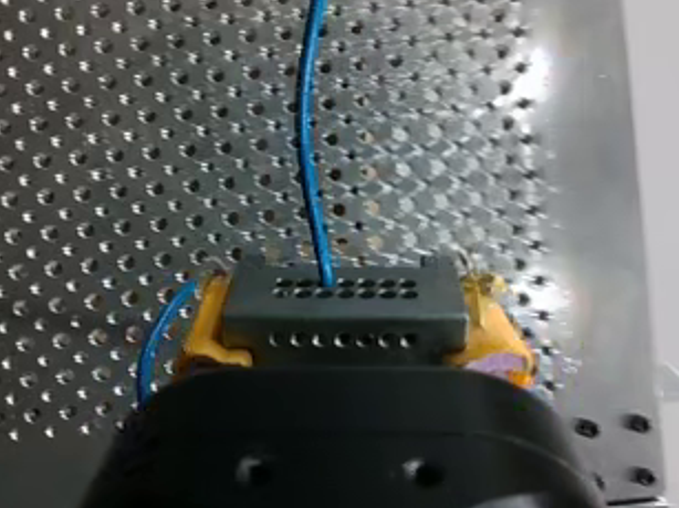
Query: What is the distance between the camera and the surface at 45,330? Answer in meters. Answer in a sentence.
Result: Seen from the camera, the surface at 45,330 lies at a depth of 0.37 m.
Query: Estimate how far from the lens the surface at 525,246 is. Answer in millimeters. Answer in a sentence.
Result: The z-distance from the camera to the surface at 525,246 is 377 mm.
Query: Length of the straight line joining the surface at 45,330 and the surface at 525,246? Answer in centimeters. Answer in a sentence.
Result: The segment joining the surface at 45,330 and the surface at 525,246 has a length of 27 cm.
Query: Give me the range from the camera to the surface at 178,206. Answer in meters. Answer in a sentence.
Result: In camera coordinates, the surface at 178,206 has a depth of 0.38 m.
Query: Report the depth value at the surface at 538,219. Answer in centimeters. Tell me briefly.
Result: The surface at 538,219 is at a depth of 38 cm.
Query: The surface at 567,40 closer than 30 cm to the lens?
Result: no
